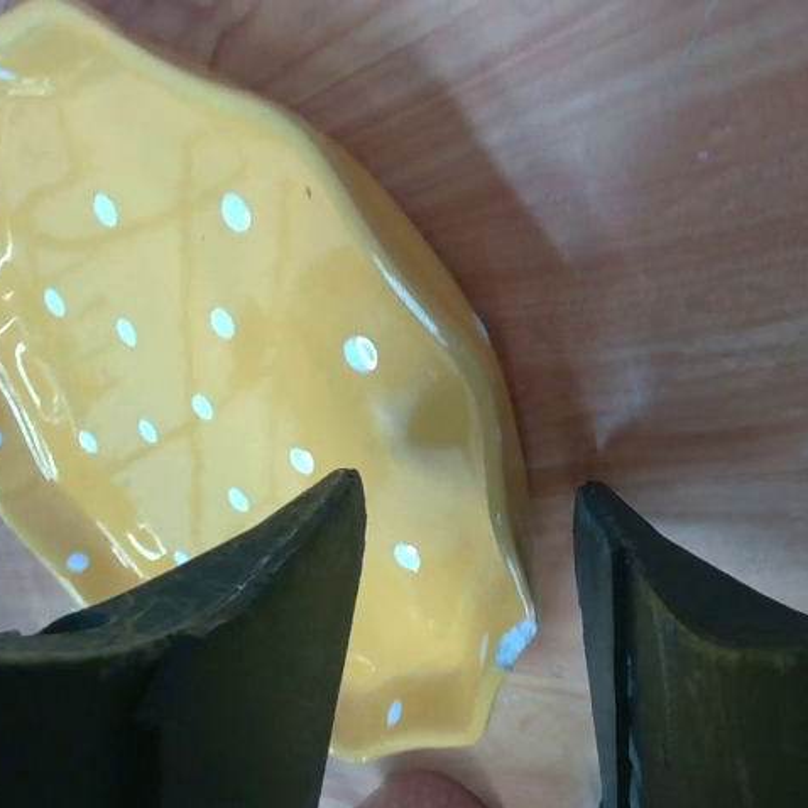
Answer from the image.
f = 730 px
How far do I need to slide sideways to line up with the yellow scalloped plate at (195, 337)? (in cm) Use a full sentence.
The left-right offset of the yellow scalloped plate with respect to the end effector is 6.4 cm to the left.

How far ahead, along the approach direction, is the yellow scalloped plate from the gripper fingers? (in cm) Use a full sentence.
The forward offset of the yellow scalloped plate from the gripper's fingertips along the tool axis is 3.8 cm.

